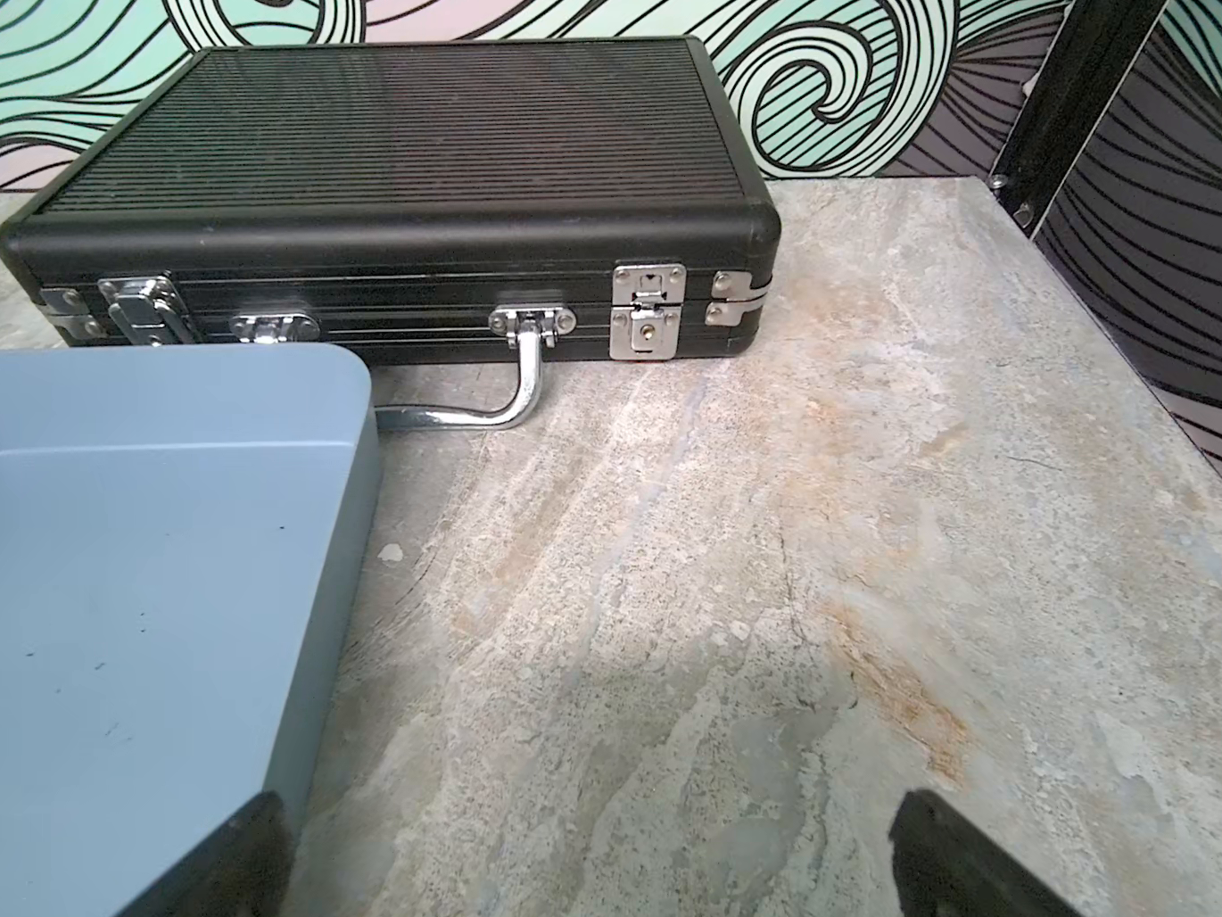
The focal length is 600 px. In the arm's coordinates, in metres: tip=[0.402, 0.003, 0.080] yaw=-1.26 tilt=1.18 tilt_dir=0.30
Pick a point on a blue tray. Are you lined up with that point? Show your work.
Blue tray: at (38, 557)
Going straight down, the gripper lands at: (573, 911)
Offset right in the picture ≈ -0.187 m
Offset up in the picture ≈ 0.094 m
Picture right, in the arm's axes = (cos(yaw), sin(yaw)) = (cos(-1.26), sin(-1.26)) = (0.306, -0.952)
Picture up, in the arm's axes = (-sin(yaw), cos(yaw)) = (0.952, 0.306)
Move = offset right · picture right + offset up · picture up = -0.187 · (0.306, -0.952) + 0.094 · (0.952, 0.306) = (0.032, 0.207) m
New position = tip + move = (0.402, 0.003) + (0.032, 0.207) = (0.434, 0.210) m
Distance to move = √(0.032² + 0.207²) = 0.209 m
Lined up (within 0.02 m)? 0.209 ≥ 0.02, so no
